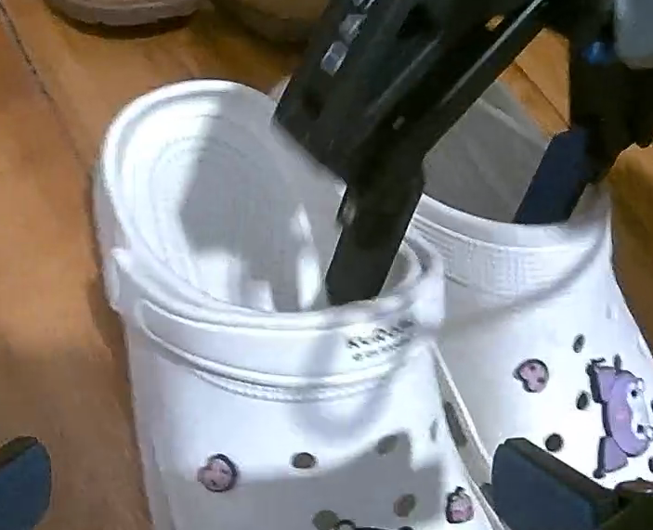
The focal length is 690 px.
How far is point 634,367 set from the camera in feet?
0.802

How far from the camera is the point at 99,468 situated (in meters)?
0.259

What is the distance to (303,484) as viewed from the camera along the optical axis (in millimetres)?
205

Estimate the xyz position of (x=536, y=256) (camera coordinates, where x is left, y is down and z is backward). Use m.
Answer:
(-0.067, -0.003, -0.216)

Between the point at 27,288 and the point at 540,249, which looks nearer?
the point at 540,249

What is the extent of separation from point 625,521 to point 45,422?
23.6 centimetres

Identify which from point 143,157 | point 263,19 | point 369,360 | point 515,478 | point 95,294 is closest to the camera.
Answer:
point 515,478

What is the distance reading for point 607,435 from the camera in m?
0.232

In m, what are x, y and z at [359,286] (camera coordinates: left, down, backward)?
(-0.009, 0.006, -0.198)

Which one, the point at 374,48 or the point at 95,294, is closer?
the point at 374,48

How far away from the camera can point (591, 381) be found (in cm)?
23.3

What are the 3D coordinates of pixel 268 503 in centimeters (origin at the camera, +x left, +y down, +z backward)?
(1.7, 7.3, -20.5)

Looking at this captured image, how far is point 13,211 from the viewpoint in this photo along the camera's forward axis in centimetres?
29.9

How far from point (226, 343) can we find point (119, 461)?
104 millimetres

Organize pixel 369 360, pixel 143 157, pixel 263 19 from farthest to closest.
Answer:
pixel 263 19 > pixel 143 157 > pixel 369 360

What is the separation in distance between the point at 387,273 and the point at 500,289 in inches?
1.64

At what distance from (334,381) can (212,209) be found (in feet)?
0.291

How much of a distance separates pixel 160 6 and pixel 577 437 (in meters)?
0.281

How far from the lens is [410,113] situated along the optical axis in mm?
153

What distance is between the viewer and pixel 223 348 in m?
0.195

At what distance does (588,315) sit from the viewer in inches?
9.10

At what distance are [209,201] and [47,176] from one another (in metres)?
0.108
